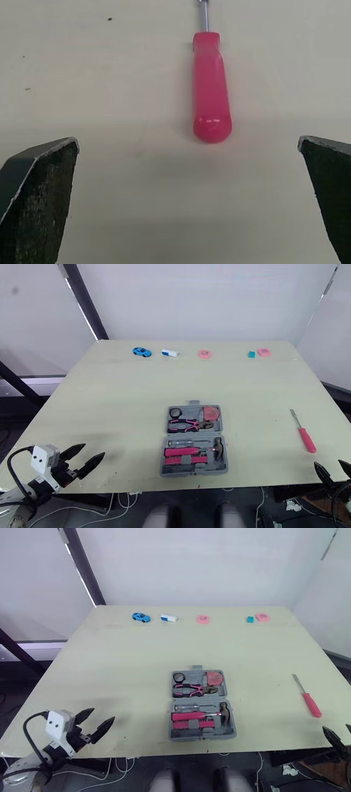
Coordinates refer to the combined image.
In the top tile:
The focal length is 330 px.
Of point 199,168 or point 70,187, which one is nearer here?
point 70,187

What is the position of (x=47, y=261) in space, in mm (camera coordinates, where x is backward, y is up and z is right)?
(-73, -29, -29)

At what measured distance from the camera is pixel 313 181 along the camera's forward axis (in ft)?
0.318

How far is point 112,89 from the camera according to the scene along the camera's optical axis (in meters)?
0.202

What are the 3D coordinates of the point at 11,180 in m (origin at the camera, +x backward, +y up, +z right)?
(-0.065, -0.010, -0.033)

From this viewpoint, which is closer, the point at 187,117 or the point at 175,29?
the point at 187,117

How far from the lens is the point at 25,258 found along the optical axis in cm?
6.3

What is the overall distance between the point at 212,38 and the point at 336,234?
164mm

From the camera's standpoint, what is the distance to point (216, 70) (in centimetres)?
19.9

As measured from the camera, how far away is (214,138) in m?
0.172

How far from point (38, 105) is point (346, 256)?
0.176 m

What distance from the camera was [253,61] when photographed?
0.698 feet

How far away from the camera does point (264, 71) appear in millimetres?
206

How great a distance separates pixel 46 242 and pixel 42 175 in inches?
0.59

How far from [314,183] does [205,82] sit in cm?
10.8

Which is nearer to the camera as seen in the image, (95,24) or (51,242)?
(51,242)

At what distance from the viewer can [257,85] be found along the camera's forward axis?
0.199 metres

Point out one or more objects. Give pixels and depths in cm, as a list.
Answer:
- red-handled screwdriver (210,91): 18.7 cm
